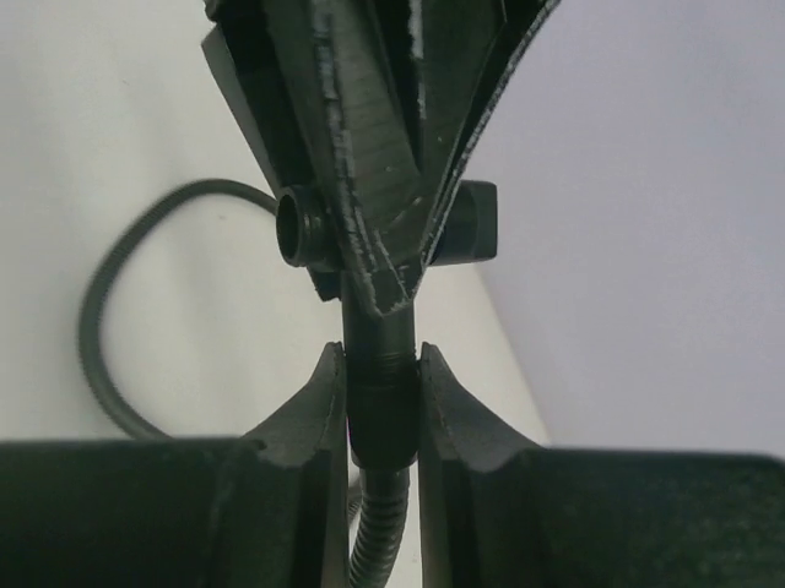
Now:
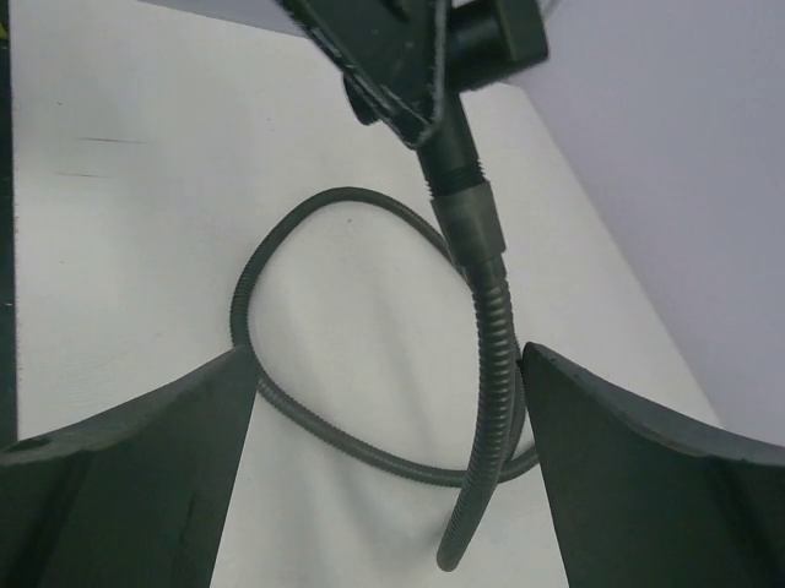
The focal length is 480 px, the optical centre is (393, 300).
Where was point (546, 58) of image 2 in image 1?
moved
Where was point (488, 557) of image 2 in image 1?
hidden
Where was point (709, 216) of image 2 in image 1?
[558, 242]
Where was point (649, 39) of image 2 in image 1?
[524, 73]
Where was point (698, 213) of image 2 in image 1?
[549, 239]
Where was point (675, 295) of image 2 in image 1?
[523, 308]
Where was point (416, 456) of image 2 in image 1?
hidden
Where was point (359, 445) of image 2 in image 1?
hidden
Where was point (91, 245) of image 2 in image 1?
out of view
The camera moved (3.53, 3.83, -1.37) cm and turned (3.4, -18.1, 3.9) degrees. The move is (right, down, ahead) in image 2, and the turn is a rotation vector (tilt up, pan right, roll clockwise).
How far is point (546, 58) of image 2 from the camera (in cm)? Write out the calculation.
Match in image 1: it moved, so can't triangulate
Depth ≈ 14.4 cm
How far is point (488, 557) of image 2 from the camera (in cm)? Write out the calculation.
Match in image 1: hidden, so can't triangulate
Depth ≈ 37.1 cm
